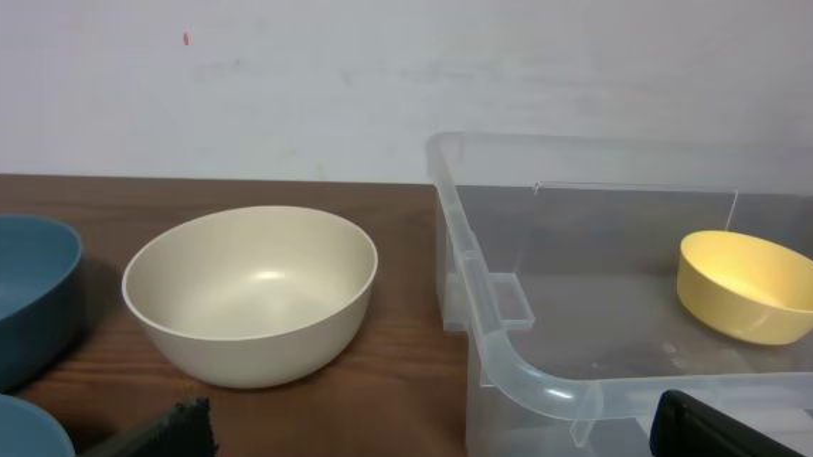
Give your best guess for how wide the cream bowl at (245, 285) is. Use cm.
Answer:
14.2
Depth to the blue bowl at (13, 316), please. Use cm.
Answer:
25.3
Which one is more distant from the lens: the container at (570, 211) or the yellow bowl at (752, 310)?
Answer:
container
